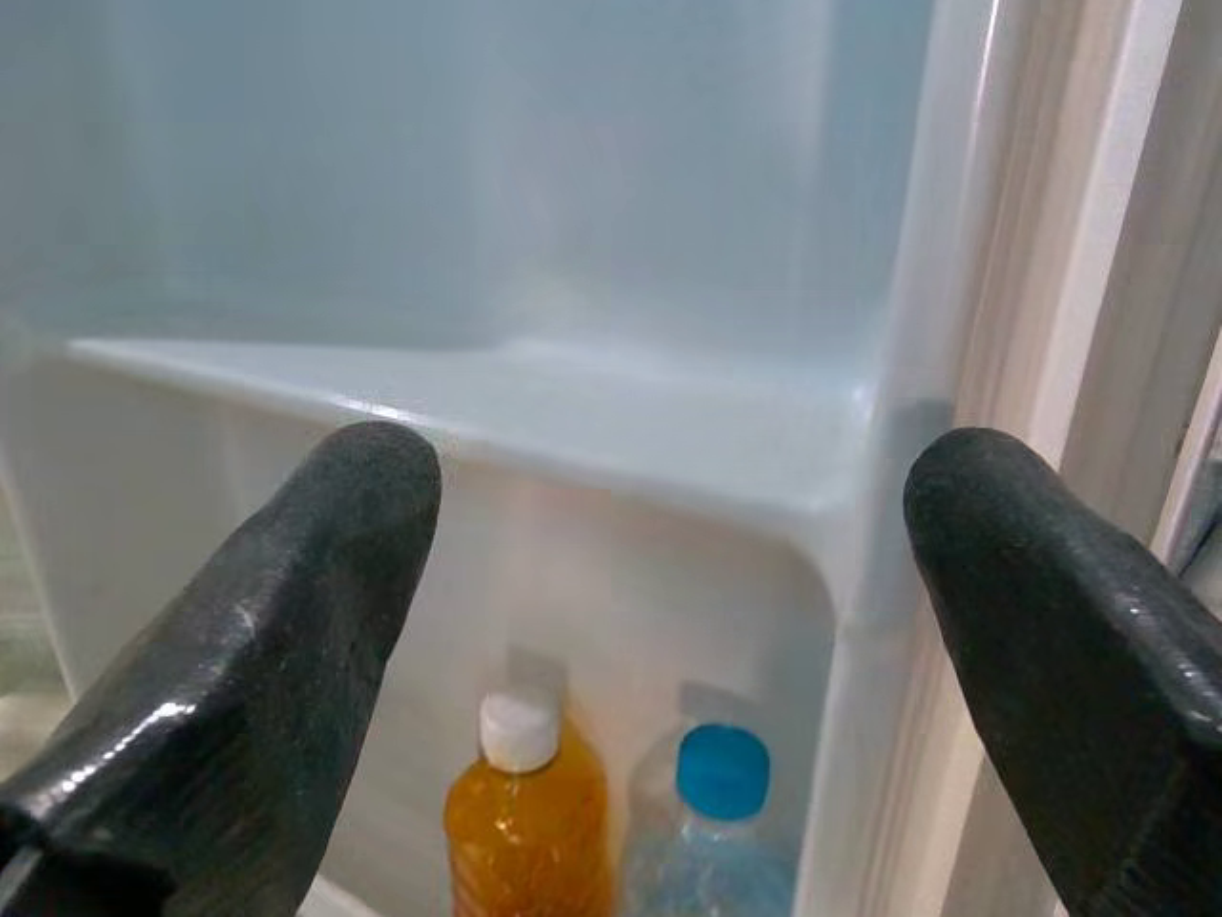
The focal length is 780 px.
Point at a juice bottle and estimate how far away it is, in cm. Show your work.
Location: (524, 814)
Edges: (449, 789), (606, 789)
Size in the image = 606 − 449 = 157 px
Real size ≈ 5.6 cm
Depth = focal length × real size ÷ size in the image = 780 × 5.6 ÷ 157 = 27.8 cm
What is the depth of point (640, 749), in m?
0.265
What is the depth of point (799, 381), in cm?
20.0
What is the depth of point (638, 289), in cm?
21.4
